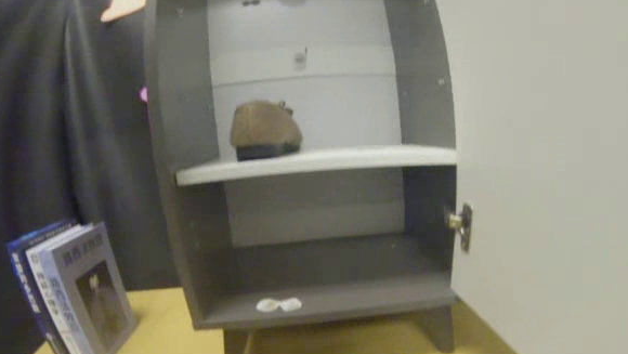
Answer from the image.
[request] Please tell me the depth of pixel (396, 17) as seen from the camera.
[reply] 597 mm
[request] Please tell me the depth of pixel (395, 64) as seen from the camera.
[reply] 651 mm
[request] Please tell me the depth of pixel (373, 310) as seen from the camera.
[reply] 403 mm
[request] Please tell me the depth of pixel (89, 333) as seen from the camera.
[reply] 429 mm
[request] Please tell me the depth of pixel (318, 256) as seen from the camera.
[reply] 604 mm
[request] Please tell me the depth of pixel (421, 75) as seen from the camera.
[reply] 538 mm
